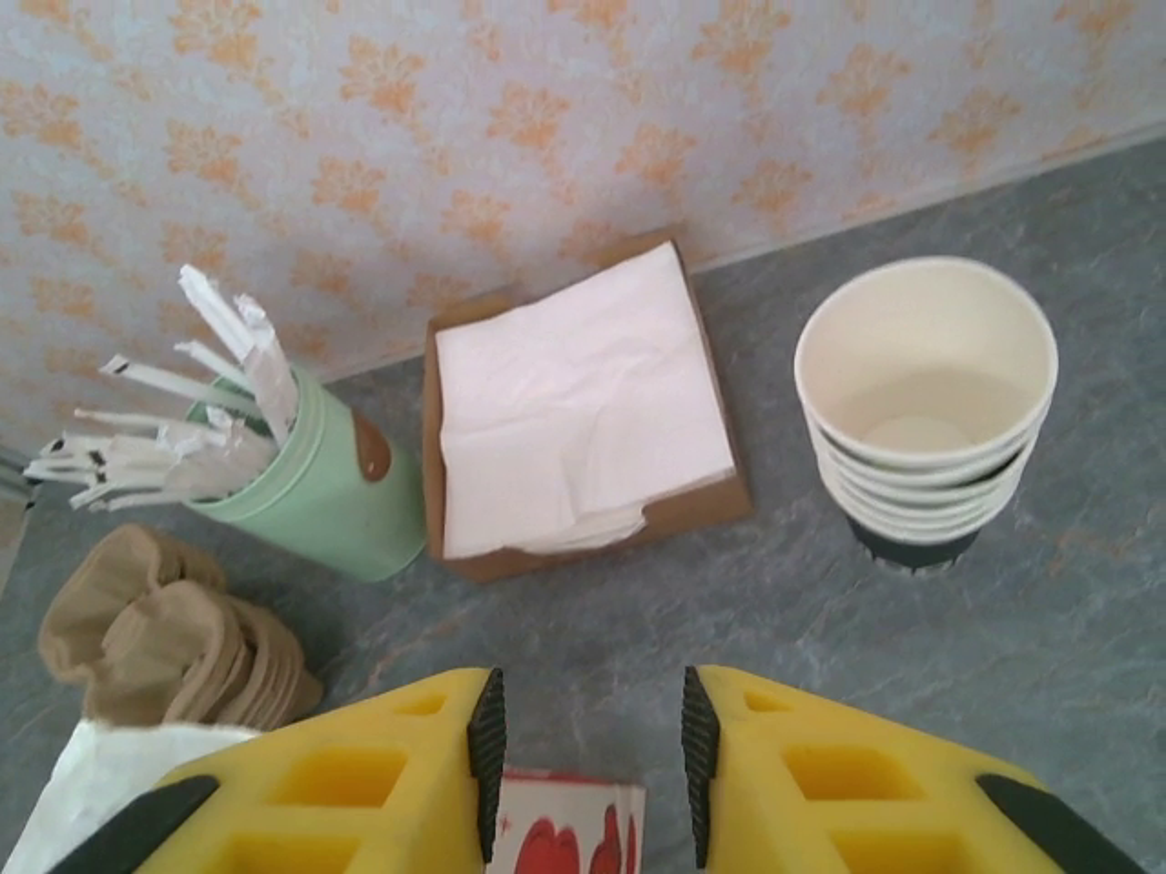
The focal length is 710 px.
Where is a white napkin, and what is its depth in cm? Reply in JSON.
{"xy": [580, 392], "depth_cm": 50.1}
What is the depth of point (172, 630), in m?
0.47
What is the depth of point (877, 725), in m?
0.07
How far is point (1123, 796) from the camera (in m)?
0.33
